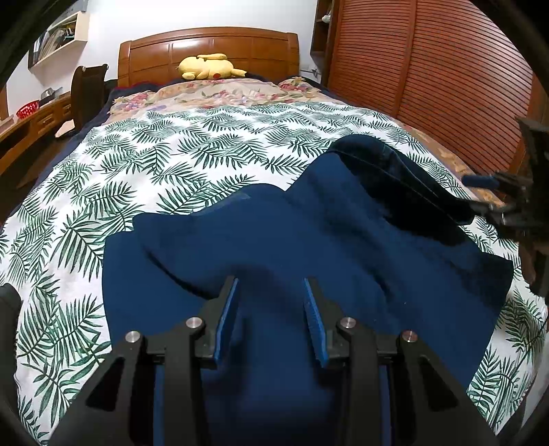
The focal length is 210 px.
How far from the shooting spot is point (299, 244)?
6.85 inches

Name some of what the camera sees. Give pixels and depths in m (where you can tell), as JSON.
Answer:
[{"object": "leaf-print bedspread", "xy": [189, 148], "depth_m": 0.394}, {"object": "floral quilt", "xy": [223, 94], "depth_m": 0.942}, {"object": "wooden headboard", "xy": [209, 45]}, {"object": "wooden wardrobe", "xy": [429, 69]}, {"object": "yellow plush toy", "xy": [209, 67], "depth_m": 1.026}, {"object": "large navy blue garment", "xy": [309, 240], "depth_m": 0.180}]

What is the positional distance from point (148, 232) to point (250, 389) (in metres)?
0.150

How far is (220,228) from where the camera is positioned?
18.3 cm

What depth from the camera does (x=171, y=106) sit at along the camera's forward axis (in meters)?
0.753

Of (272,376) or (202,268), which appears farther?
(202,268)

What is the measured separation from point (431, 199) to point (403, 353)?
0.190 m

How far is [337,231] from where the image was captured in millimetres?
191

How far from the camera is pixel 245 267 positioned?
0.478 ft

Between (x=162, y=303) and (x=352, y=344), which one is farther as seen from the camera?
(x=162, y=303)

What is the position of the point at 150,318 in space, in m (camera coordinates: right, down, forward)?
(-0.088, 0.065, 0.123)

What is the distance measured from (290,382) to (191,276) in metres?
0.098

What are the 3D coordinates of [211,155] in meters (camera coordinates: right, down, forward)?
(-0.117, -0.139, 0.376)

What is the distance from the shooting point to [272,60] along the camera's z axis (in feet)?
4.176

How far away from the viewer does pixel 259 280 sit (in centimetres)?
14.1

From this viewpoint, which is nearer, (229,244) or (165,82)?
(229,244)

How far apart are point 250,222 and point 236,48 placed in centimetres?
164.3

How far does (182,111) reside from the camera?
636mm
